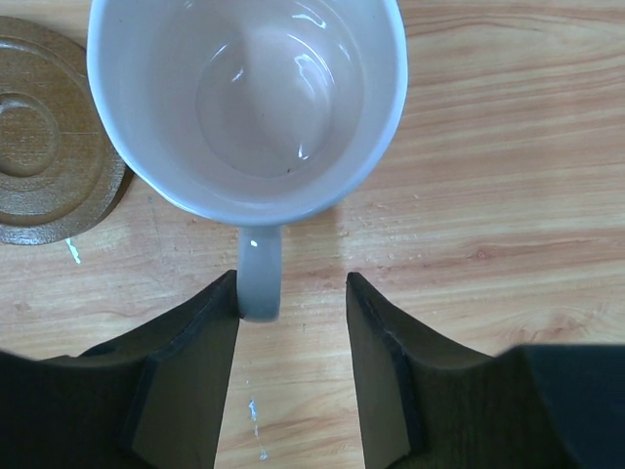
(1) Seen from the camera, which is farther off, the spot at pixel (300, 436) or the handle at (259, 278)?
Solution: the spot at pixel (300, 436)
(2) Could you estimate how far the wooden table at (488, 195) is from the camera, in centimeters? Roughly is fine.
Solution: about 21 cm
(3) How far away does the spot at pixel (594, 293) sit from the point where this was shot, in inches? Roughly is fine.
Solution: about 9 in
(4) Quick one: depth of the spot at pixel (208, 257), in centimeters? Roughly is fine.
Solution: about 21 cm
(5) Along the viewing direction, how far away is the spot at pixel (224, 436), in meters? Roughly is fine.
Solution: about 0.23 m
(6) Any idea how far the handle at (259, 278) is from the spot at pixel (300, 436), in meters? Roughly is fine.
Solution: about 0.15 m
